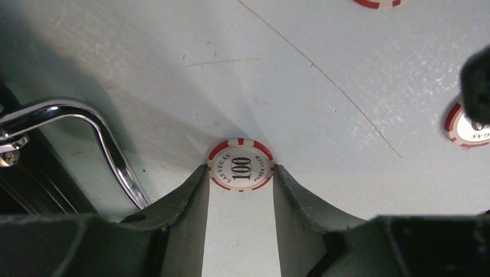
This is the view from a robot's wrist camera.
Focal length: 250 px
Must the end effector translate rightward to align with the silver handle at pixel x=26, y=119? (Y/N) N
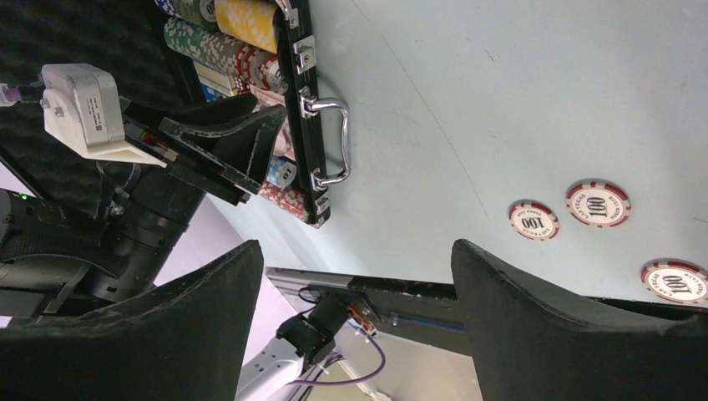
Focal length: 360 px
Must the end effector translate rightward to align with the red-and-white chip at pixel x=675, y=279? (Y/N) Y
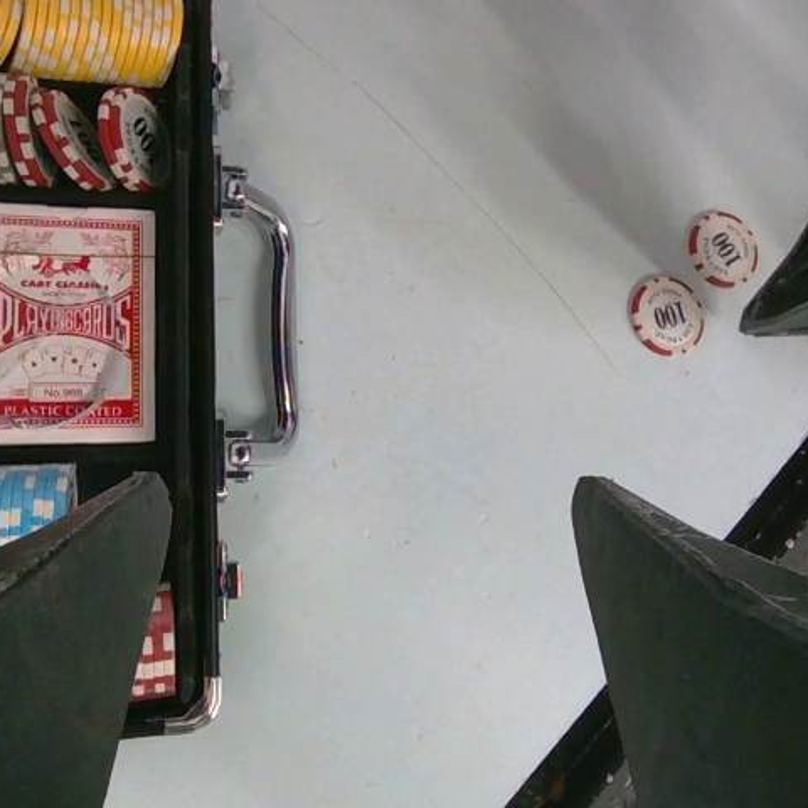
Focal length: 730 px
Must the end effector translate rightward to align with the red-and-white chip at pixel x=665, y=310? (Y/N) Y
